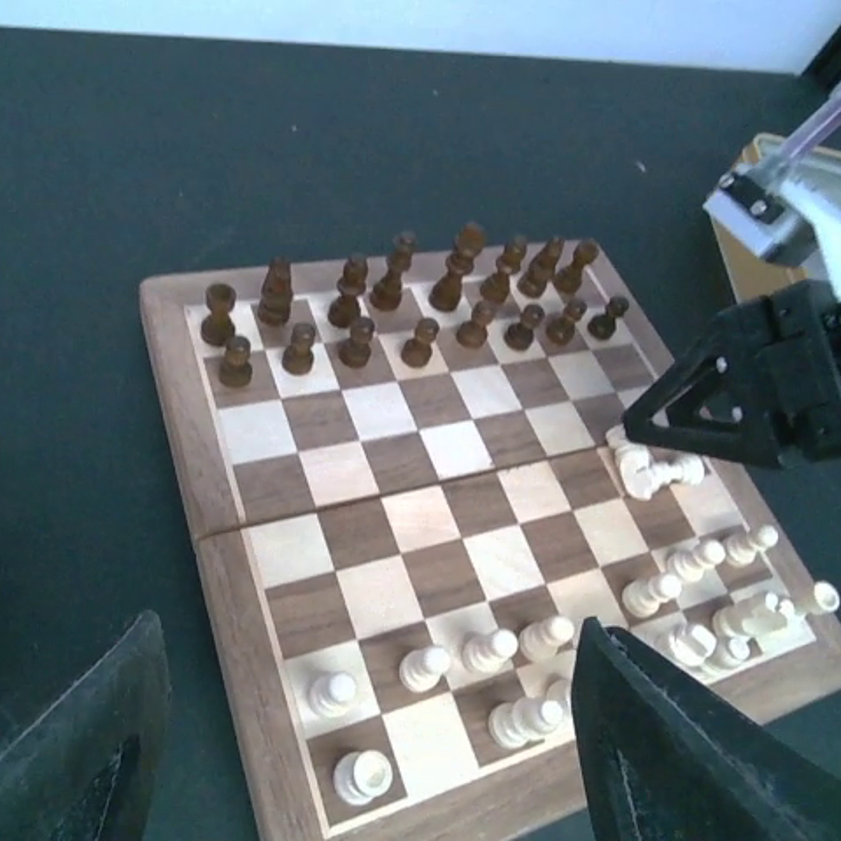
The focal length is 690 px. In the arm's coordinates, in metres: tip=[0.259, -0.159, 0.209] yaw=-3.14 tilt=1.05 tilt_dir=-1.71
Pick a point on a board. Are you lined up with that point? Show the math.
Board: pixel (384, 508)
Where the gripper would land, going straight down: (247, 793)
Error right in the picture ≈ 0.048 m
Error up in the picture ≈ 0.115 m
Picture right, in the arm's axes = (cos(yaw), sin(yaw)) = (cos(-3.14), sin(-3.14)) = (-1.000, -0.002)
Picture up, in the arm's axes = (-sin(yaw), cos(yaw)) = (0.002, -1.000)
Move = error right × picture right + error up × picture up = 0.048 × (-1.000, -0.002) + 0.115 × (0.002, -1.000) = (-0.048, -0.115) m
Target = tip + move = (0.259, -0.159) + (-0.048, -0.115) = (0.211, -0.274) m
Length of the move = √((-0.048)² + (-0.115)²) = 0.125 m
Lined up (within 0.02 m)? 0.125 ≥ 0.02, so no
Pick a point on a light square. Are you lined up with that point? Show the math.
Light square: pixel (379, 594)
Where the gripper would land, going straight down: (247, 793)
Error right in the picture ≈ 0.046 m
Error up in the picture ≈ 0.075 m
Picture right, in the arm's axes = (cos(yaw), sin(yaw)) = (cos(-3.14), sin(-3.14)) = (-1.000, -0.002)
Picture up, in the arm's axes = (-sin(yaw), cos(yaw)) = (0.002, -1.000)
Move = error right × picture right + error up × picture up = 0.046 × (-1.000, -0.002) + 0.075 × (0.002, -1.000) = (-0.046, -0.075) m
Target = tip + move = (0.259, -0.159) + (-0.046, -0.075) = (0.213, -0.234) m
Length of the move = √((-0.046)² + (-0.075)²) = 0.088 m
Lined up (within 0.02 m)? 0.088 ≥ 0.02, so no
